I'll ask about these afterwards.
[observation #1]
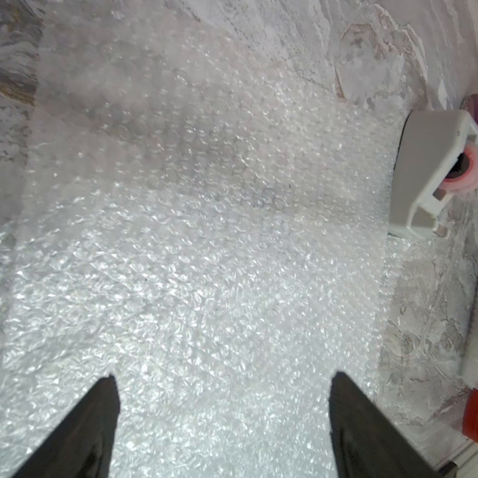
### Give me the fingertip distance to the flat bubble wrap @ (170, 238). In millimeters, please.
approx. 100 mm

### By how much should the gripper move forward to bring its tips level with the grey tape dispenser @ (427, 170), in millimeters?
approx. 211 mm

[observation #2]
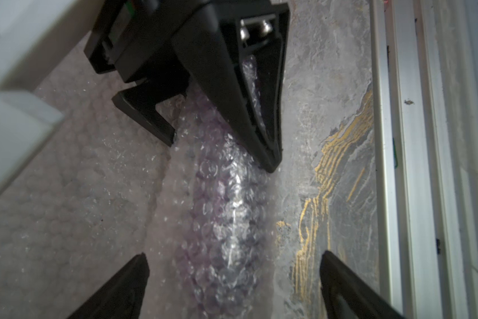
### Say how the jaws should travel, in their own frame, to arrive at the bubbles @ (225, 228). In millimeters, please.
left: 4 mm, up: 15 mm, forward: 5 mm

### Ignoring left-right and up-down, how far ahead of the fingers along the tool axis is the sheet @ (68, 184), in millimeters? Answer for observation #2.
approx. 63 mm

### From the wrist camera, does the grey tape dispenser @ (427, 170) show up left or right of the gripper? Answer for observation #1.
right

